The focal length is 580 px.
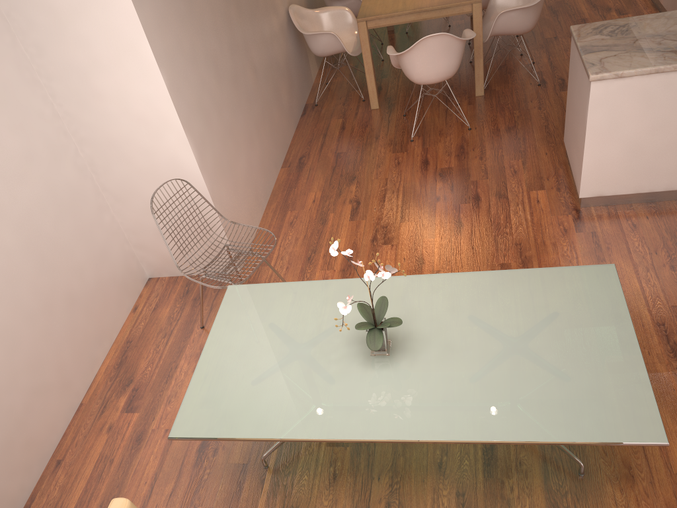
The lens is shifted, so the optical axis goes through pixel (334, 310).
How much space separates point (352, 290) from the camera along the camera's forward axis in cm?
283

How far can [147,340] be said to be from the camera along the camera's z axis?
3730 millimetres

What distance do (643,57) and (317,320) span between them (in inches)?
93.1

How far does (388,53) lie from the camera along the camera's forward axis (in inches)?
177

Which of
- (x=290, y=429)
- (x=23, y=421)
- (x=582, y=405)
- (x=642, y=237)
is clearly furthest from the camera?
(x=642, y=237)

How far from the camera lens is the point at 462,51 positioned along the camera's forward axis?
447 cm

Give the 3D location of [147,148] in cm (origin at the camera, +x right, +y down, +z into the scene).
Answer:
(-111, -96, 345)

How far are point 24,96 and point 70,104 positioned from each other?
0.85 ft

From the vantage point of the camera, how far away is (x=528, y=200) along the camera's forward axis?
3.99 meters

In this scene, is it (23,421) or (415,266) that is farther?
(415,266)

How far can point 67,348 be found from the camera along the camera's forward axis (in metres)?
3.35

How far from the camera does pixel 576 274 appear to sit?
103 inches

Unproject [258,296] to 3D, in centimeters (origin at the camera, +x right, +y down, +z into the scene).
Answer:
(-38, -7, 294)

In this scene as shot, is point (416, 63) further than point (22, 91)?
Yes

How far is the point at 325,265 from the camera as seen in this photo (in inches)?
154

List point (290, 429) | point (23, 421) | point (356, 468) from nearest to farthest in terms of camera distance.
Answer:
1. point (290, 429)
2. point (356, 468)
3. point (23, 421)

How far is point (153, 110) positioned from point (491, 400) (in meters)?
2.41

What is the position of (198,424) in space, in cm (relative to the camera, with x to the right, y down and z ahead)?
(-56, 47, 242)

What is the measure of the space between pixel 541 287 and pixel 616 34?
198 centimetres

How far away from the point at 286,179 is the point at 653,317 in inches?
116

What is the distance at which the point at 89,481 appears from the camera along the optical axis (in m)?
3.02

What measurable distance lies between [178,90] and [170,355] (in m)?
1.55

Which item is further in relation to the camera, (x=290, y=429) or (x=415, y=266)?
(x=415, y=266)
